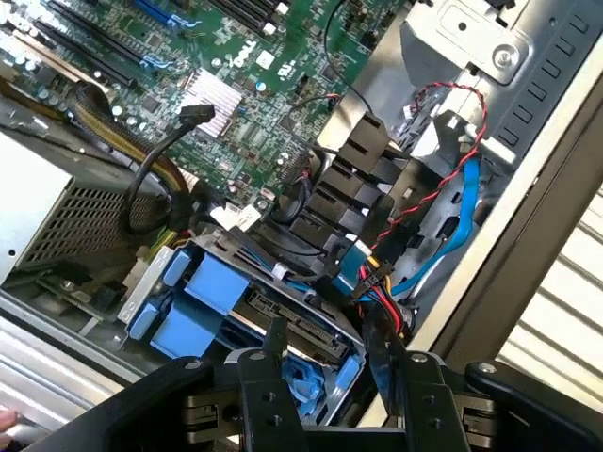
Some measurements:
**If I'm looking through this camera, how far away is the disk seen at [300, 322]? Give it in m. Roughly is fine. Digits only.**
0.20

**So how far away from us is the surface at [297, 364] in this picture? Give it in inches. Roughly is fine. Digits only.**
9

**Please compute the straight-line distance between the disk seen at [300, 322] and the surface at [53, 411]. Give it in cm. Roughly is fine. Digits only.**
30

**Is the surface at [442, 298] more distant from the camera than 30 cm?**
no

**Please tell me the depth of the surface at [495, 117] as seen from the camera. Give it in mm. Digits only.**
258

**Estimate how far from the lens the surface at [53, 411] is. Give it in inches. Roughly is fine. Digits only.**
13

